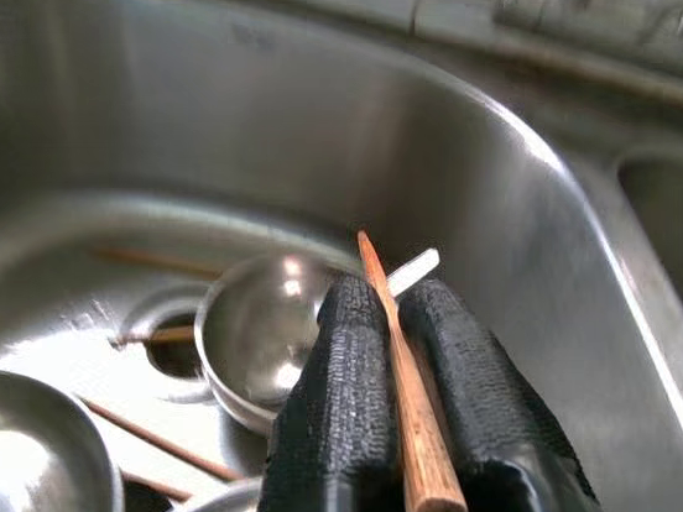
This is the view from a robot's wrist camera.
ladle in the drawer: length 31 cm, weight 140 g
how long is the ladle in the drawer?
31 cm
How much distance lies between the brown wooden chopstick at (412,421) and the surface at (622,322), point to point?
Looks like 19.2 centimetres.
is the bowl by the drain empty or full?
it looks empty
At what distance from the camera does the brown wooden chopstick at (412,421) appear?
Estimated at 6.4 centimetres.
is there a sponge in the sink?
no, there's no sponge in view.
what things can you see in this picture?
a metal sink with a drain, some metal bowls, several wooden sticks, a pale flat-ended stick and two black gripper fingers.
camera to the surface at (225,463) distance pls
That's 33.4 centimetres.
